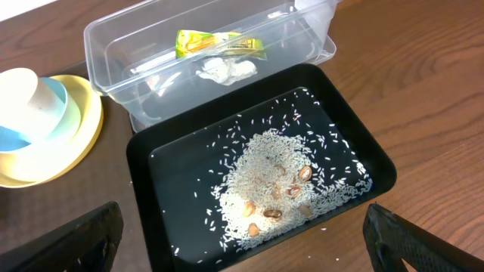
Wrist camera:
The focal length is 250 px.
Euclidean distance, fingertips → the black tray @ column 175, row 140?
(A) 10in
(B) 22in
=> A
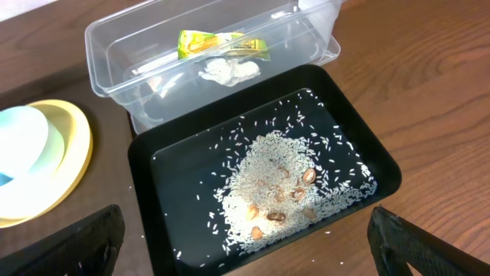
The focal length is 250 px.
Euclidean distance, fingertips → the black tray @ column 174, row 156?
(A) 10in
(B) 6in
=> A
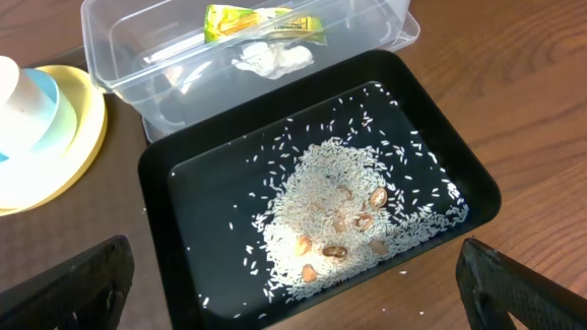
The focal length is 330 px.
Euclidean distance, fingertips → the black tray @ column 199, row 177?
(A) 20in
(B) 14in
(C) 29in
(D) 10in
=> D
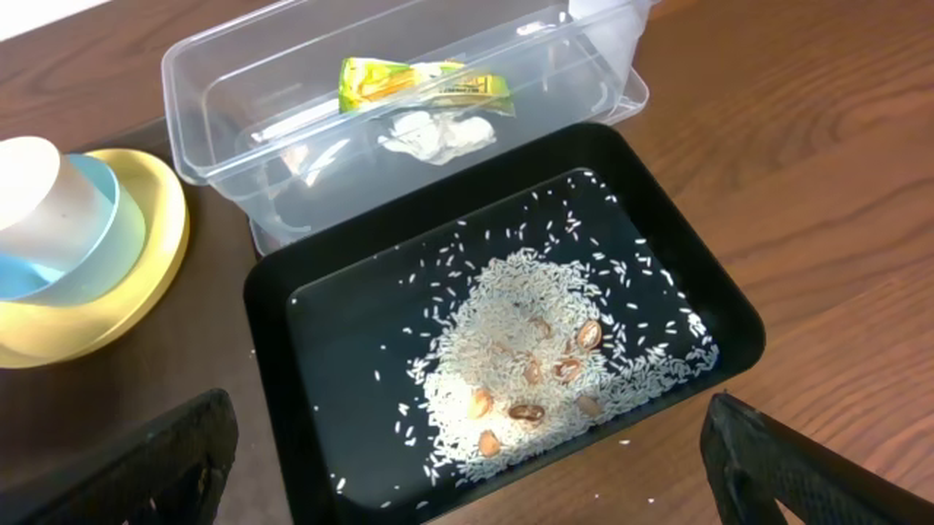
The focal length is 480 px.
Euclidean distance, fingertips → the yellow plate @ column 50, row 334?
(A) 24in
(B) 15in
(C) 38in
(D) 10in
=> B
